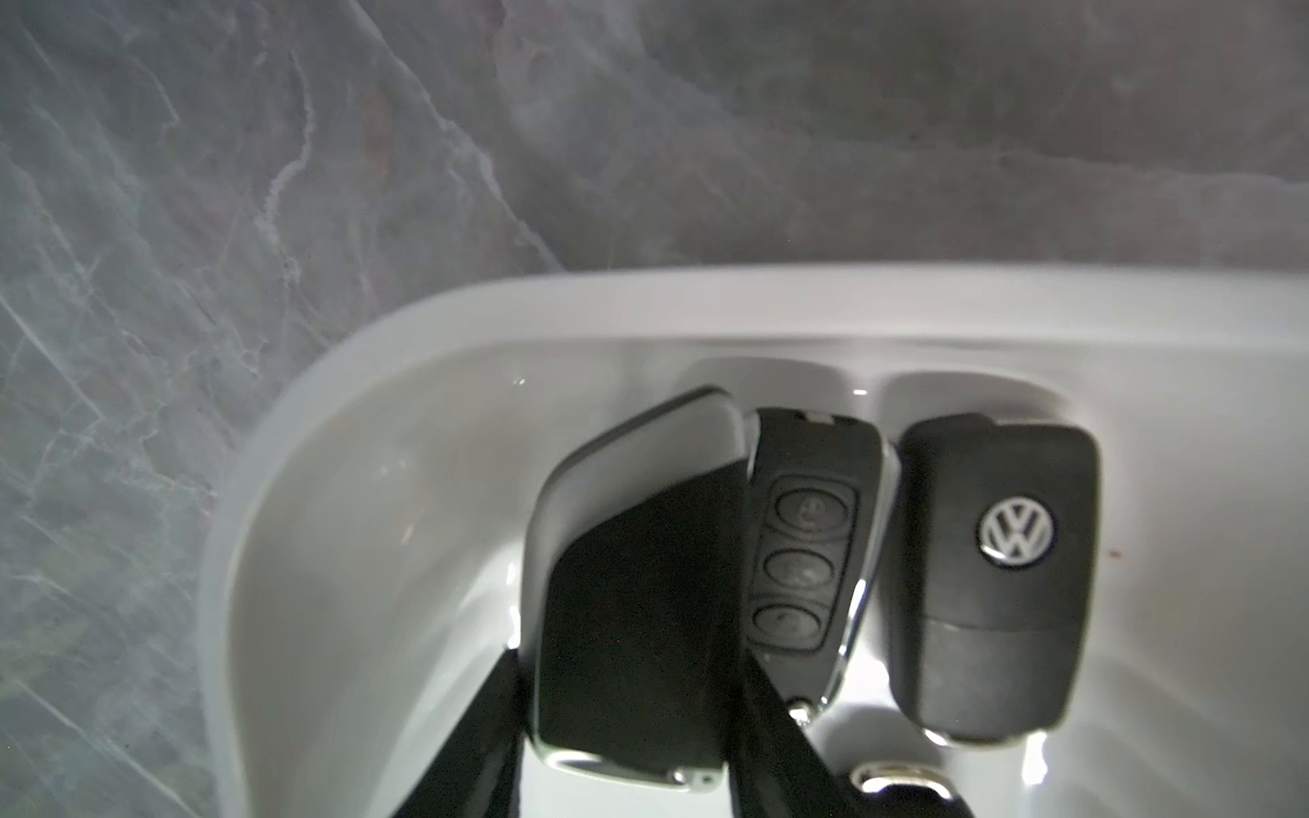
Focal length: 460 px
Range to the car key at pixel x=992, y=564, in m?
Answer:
0.089 metres
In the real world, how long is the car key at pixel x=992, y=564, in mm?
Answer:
62 millimetres
